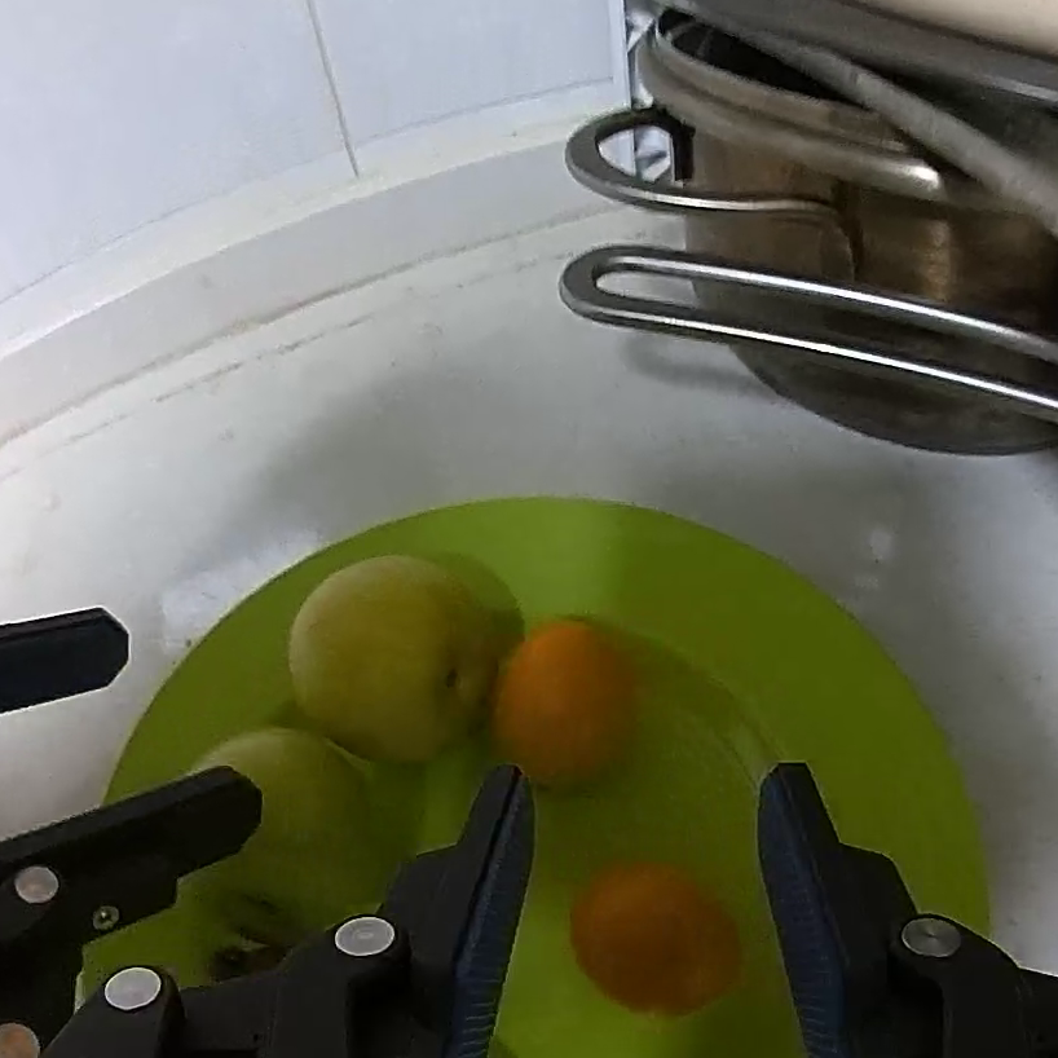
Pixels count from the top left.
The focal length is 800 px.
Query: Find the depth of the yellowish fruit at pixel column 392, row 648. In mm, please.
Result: 166 millimetres
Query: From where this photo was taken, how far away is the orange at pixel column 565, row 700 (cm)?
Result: 17.5 centimetres
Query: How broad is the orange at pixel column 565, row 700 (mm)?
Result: 33 millimetres
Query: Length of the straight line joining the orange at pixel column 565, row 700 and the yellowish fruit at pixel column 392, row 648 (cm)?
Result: 4.0 centimetres
